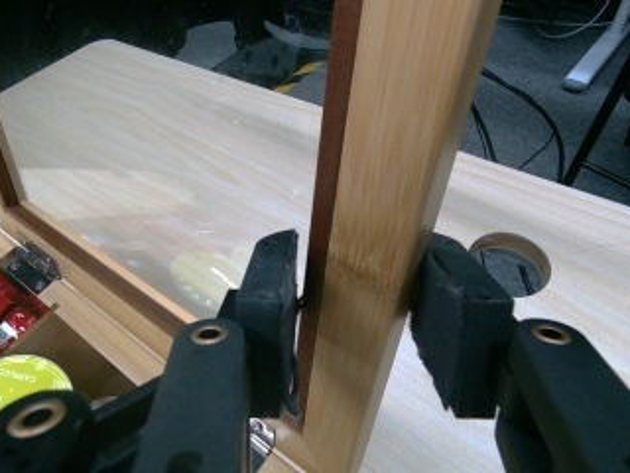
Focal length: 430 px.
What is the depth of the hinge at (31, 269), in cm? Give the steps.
Real span ~ 1.7 cm
Edges: (21, 283), (44, 254)
Span in pixels = sqrt((44 - 21)**2 + (283 - 254)**2) = 37 px
Depth = focal length * real span / span in pixels = 430 * 1.7 / 37 = 19.8 cm
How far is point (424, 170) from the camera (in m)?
0.072
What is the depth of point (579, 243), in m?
0.277
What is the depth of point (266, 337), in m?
0.073
